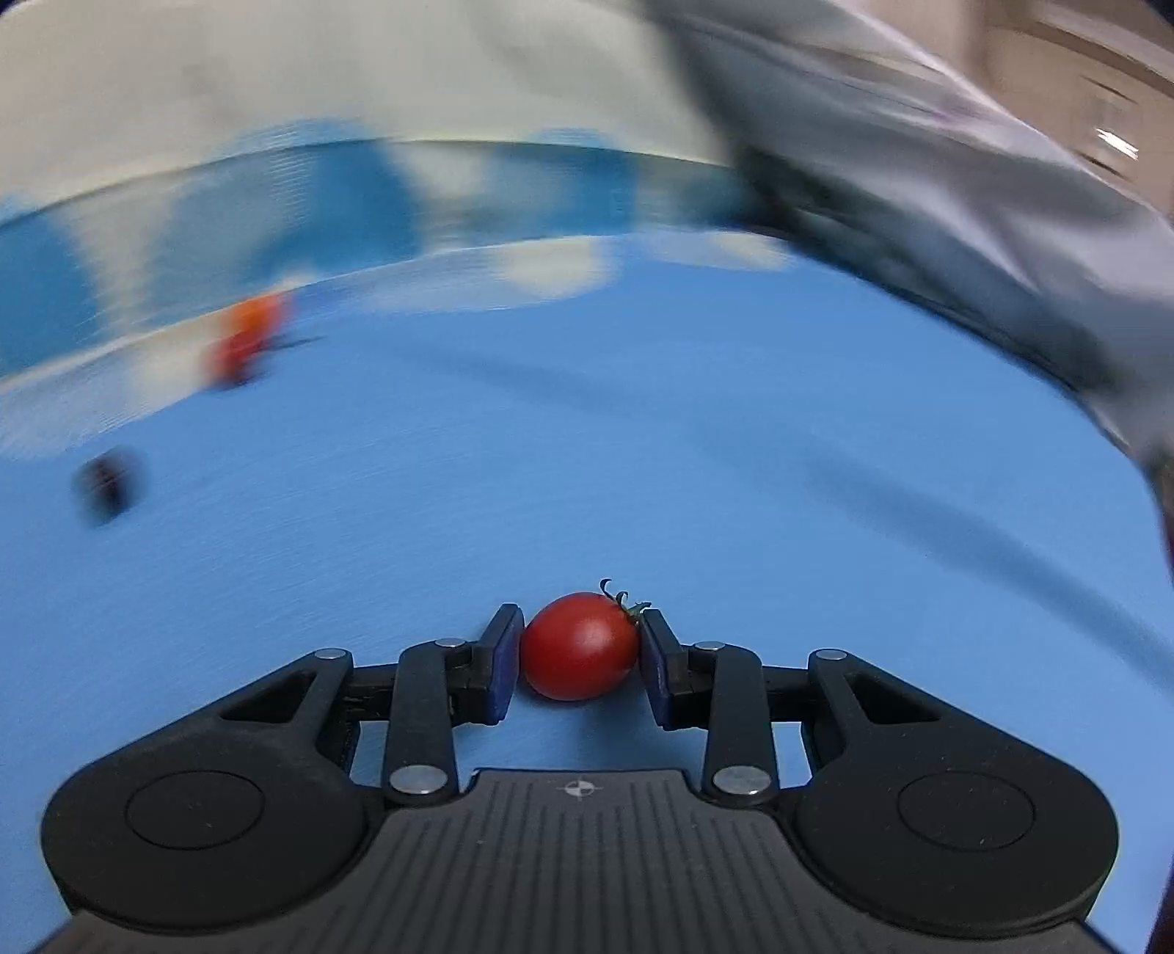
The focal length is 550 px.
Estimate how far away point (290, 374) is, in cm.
28.3
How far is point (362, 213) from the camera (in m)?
0.405
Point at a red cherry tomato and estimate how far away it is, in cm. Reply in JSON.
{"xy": [580, 647], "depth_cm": 12.6}
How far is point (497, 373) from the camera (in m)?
0.296
